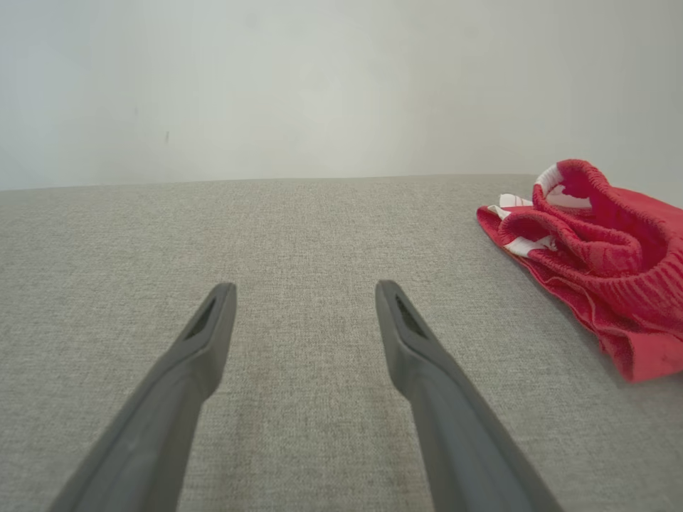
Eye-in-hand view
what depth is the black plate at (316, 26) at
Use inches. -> No black plate visible
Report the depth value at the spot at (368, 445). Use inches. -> 4.9
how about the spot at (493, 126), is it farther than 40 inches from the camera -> No
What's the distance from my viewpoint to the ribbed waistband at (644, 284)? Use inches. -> 5.7
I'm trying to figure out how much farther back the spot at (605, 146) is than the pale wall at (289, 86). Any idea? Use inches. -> 3.0
